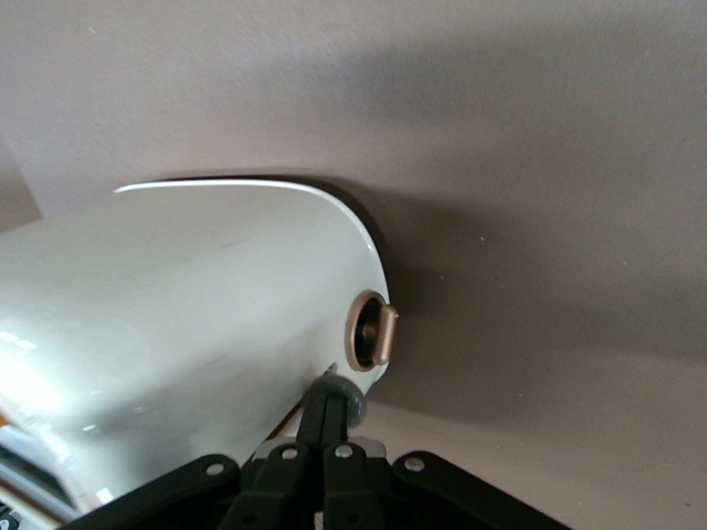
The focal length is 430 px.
**Question:** Check whether the distance from the camera to the round tan dial seen at (369, 334) exceeds 0.1 m. True or false?
**Answer:** true

**Question:** From where this photo was taken, how far away is the grey toaster button seen at (356, 403)?
**Answer:** around 0.156 m

**Question:** I want the depth gap: how far behind the spot at pixel (284, 348) is the spot at pixel (169, 110)?
**Answer:** around 0.112 m

**Question:** How much distance lies between the round tan dial seen at (369, 334) and the spot at pixel (127, 60), point to point?
**Answer:** around 0.234 m

